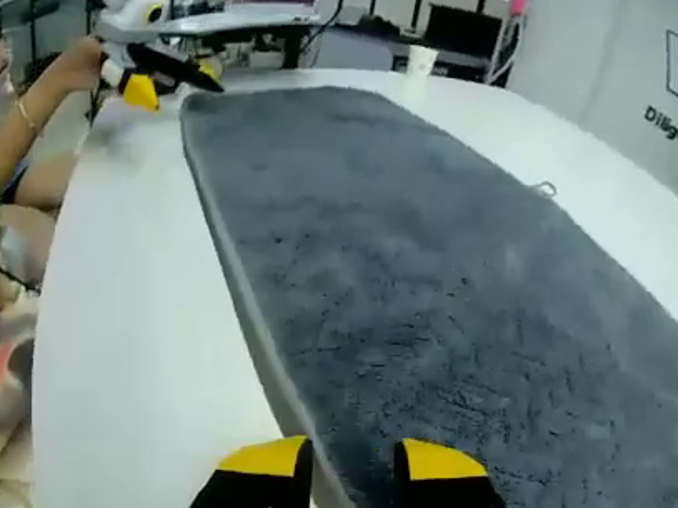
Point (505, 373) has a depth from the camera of 163 millimetres.
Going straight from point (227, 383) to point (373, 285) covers 101 millimetres.
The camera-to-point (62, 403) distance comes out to 125 millimetres.
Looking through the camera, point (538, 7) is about 1825 millimetres away.
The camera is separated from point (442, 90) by 728 millimetres.
